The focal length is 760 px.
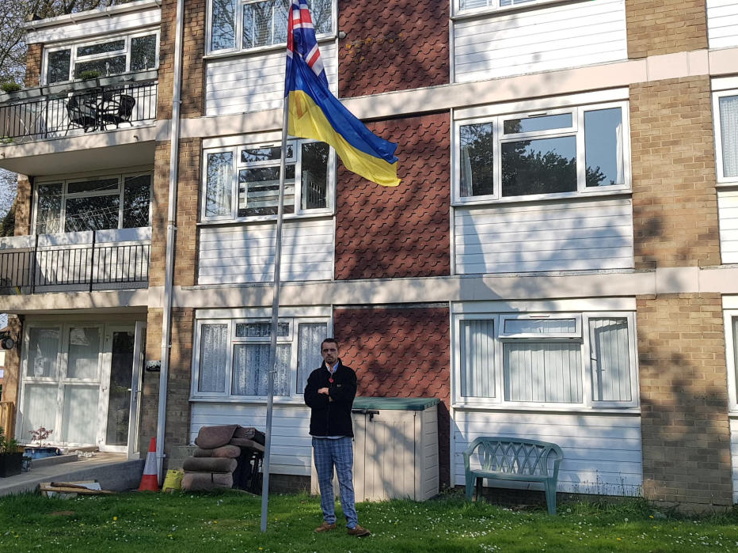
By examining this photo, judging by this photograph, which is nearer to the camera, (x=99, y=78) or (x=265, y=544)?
(x=265, y=544)

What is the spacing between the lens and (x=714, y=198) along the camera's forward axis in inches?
383

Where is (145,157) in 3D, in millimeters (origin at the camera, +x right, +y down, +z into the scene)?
(-4265, -2279, 14337)

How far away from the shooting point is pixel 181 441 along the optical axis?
1205cm

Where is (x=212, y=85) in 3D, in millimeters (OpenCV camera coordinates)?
(-2663, -3261, 12841)

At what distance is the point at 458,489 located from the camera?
34.1 ft

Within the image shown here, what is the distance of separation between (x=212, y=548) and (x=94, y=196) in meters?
10.1

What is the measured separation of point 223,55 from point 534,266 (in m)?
6.34

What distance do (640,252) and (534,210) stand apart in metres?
1.49

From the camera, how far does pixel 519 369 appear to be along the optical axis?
34.3 ft

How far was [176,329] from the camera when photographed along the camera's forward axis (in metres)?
12.4

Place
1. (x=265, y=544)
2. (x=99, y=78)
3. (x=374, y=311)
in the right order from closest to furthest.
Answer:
(x=265, y=544) < (x=374, y=311) < (x=99, y=78)

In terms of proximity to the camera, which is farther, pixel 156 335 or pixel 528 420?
pixel 156 335

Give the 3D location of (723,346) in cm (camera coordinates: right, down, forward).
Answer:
(433, 86, 946)

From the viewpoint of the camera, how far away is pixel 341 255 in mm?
11477

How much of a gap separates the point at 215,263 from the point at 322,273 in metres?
1.96

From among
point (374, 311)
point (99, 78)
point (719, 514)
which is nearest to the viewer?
point (719, 514)

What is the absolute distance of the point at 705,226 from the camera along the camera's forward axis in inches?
383

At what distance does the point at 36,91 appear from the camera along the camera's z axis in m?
14.7

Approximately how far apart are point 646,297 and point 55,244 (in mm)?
11074

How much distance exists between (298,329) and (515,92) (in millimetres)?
4743

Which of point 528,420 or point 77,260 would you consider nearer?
point 528,420

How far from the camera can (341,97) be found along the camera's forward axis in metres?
11.8
